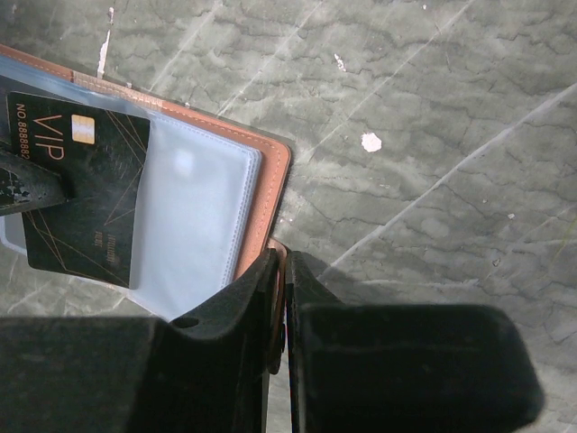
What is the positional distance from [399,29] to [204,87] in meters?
0.08

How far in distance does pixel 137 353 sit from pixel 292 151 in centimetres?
11.4

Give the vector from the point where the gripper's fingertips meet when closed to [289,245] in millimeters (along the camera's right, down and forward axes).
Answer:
(1, -3, 2)

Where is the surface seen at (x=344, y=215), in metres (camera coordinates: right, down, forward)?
(0.020, 0.000, 0.140)

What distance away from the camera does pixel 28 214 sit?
160mm

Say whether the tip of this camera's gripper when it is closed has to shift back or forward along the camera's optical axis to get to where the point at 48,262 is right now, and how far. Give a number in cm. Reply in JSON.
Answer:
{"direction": "forward", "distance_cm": 2.1}

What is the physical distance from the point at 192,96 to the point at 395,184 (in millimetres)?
87

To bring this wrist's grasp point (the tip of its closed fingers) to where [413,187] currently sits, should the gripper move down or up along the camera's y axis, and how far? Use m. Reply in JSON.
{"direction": "up", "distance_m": 0.027}

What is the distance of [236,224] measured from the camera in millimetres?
147

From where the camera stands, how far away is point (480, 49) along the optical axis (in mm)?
111

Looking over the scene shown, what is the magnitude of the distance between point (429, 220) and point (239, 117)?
8.3cm

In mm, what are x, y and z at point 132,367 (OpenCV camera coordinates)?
(-14, 13, 30)

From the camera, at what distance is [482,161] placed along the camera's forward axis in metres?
0.12

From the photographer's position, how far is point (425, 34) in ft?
0.37

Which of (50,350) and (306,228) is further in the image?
(306,228)

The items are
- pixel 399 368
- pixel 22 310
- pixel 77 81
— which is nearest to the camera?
pixel 399 368

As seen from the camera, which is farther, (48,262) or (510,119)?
(48,262)

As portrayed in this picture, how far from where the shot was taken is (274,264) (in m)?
0.14

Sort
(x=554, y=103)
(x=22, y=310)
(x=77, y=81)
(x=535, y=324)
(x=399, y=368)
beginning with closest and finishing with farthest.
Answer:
(x=399, y=368) < (x=554, y=103) < (x=535, y=324) < (x=77, y=81) < (x=22, y=310)

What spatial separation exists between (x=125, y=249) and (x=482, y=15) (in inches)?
6.71

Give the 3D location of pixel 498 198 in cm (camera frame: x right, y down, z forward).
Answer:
(7.1, -0.5, 12.3)

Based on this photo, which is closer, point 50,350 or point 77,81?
point 50,350

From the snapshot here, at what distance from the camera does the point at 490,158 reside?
4.71 inches

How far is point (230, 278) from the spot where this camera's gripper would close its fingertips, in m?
0.03

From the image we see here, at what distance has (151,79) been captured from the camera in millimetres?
146

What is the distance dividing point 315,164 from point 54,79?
0.12 meters

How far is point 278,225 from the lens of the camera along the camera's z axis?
0.15 metres
